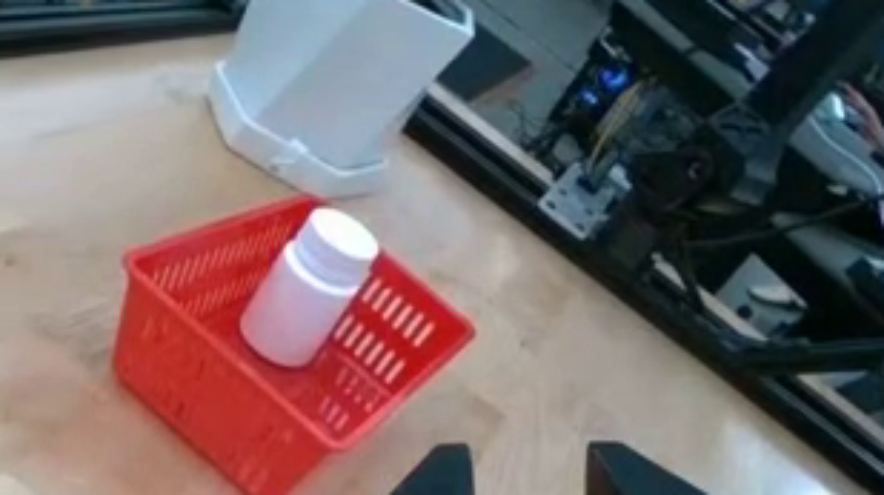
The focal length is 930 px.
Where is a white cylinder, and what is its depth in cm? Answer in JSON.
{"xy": [304, 296], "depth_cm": 42.0}
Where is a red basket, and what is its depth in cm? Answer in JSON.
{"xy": [261, 416], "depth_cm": 35.3}
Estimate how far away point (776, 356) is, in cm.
78.1
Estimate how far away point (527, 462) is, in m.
0.516
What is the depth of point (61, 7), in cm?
57.3
